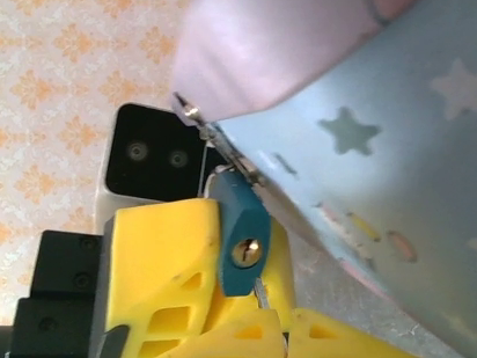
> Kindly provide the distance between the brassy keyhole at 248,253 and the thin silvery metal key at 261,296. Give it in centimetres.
1.5 centimetres
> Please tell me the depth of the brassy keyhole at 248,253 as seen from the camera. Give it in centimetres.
11.2 centimetres
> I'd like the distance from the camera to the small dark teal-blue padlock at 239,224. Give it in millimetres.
110 millimetres
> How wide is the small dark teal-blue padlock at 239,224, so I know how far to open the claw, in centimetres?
1.2 centimetres
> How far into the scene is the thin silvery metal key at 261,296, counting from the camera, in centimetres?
12.0 centimetres
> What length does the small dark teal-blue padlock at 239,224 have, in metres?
0.033 metres
